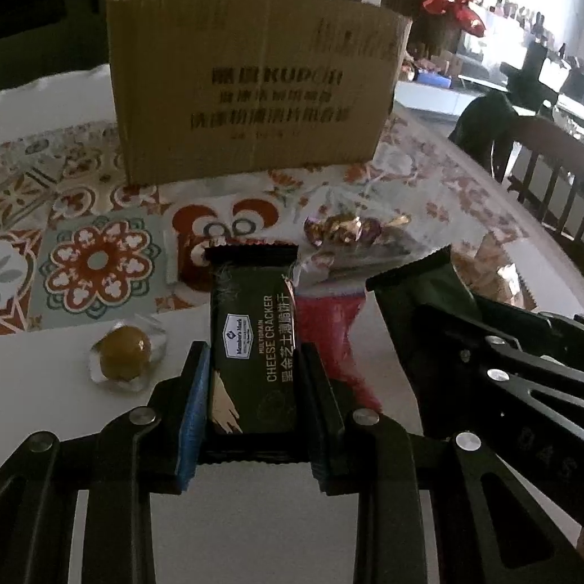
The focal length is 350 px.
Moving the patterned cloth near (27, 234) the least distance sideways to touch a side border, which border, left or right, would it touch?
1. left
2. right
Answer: 1
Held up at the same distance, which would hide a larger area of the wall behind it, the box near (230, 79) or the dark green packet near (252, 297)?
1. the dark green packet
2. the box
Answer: 2
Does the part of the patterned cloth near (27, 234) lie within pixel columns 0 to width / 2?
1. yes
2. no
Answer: 1
